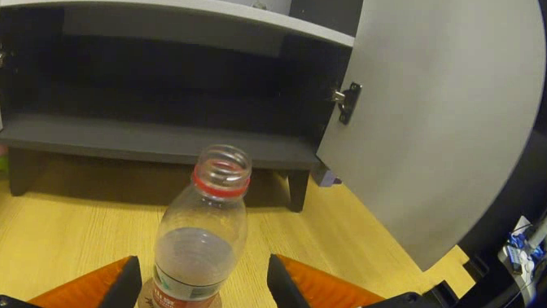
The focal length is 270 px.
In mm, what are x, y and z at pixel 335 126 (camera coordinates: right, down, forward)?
(88, -41, 355)

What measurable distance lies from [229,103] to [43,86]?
356 mm

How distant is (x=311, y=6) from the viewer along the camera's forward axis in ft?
1.423

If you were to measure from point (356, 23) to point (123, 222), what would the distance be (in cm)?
45.2

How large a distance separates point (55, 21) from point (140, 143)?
331 millimetres

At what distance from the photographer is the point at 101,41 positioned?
37.7 cm

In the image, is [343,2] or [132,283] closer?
[132,283]

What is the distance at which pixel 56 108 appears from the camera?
279 mm

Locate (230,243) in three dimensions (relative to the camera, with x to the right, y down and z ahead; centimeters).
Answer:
(-2.3, 6.0, 14.5)

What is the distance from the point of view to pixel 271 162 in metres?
0.351

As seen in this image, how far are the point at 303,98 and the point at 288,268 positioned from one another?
0.363m

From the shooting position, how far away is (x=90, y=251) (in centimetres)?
23.4

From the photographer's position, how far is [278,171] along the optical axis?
20.61 inches

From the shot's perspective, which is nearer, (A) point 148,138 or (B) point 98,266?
(B) point 98,266

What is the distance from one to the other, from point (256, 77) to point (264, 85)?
0.091ft

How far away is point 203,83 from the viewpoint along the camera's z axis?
1.651 ft

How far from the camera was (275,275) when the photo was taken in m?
0.139

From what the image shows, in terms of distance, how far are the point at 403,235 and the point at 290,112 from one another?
1.081ft

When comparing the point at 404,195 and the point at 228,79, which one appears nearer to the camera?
the point at 404,195

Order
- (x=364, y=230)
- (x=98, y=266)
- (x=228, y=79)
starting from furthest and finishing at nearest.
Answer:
(x=228, y=79) > (x=364, y=230) > (x=98, y=266)

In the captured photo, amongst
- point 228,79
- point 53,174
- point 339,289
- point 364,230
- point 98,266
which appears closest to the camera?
point 339,289

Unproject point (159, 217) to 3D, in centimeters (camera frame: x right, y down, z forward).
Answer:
(-15.2, 10.3, 32.2)

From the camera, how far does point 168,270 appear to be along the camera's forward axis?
0.143 meters
